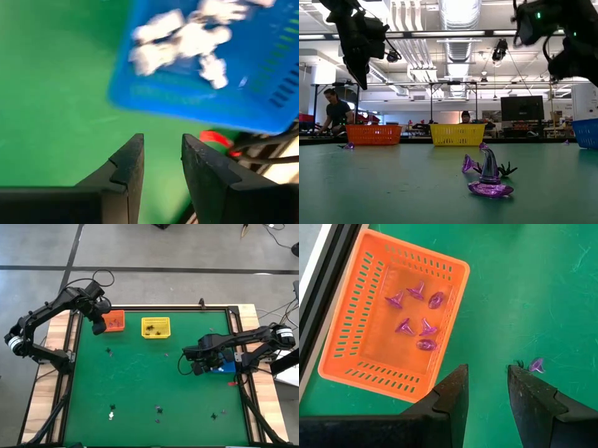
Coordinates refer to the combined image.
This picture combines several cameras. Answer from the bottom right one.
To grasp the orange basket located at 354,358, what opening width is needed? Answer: I'd estimate 4.5 in.
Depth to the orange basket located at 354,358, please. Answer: The camera is 9.3 in from the orange basket located at 354,358.
